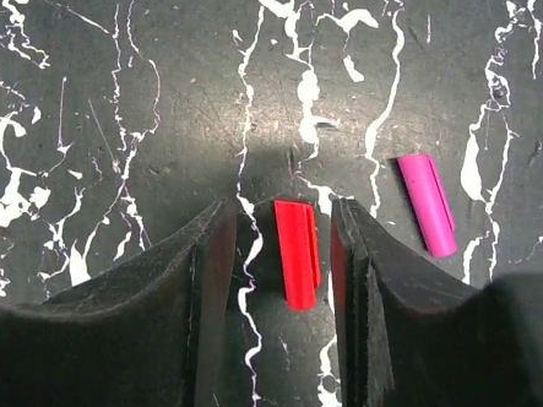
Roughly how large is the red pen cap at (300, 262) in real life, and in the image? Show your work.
Real size: about 4.1 cm
Edge pixels: (293, 202), (307, 309)
Size in pixels = sqrt((307 - 293)^2 + (309 - 202)^2) = 108 px
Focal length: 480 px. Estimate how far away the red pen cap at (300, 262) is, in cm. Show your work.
Depth = focal length * real size / size in pixels = 480 * 4.1 / 108 = 18.2 cm
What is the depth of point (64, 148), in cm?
18.1
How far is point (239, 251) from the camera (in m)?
0.188
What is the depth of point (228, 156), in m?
0.188
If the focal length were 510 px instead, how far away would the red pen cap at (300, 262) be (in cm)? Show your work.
Depth = focal length * real size / size in pixels = 510 * 4.1 / 108 = 19.4 cm
